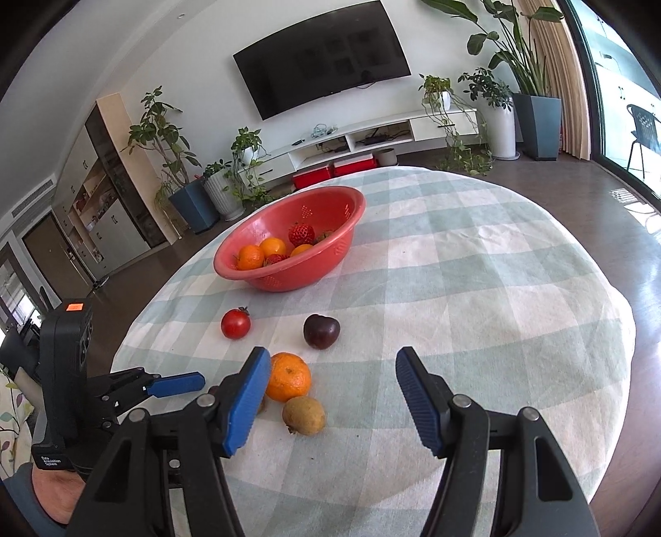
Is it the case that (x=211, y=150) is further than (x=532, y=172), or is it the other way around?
(x=211, y=150)

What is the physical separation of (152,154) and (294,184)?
1936 millimetres

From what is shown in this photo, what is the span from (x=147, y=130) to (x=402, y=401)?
264.0 centimetres

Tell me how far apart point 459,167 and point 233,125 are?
6.584ft

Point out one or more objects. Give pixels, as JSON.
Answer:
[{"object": "television", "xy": [326, 54]}]

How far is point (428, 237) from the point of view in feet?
0.883

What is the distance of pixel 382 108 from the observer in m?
1.721

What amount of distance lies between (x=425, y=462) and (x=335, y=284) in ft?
0.622

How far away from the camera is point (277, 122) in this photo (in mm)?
1897

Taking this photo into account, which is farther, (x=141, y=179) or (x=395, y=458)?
(x=141, y=179)

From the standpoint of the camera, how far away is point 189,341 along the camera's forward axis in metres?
0.279

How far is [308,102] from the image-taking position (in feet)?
5.753

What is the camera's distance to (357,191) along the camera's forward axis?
0.950 feet

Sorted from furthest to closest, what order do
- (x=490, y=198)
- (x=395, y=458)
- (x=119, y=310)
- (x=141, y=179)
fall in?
(x=141, y=179), (x=119, y=310), (x=490, y=198), (x=395, y=458)

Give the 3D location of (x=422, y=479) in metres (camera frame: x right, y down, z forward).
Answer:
(0.051, 0.109, 0.105)

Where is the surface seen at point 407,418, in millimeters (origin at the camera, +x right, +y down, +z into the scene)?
(48, 83, 139)

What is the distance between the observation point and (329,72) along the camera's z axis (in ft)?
4.960

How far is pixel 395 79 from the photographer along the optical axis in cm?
151.0
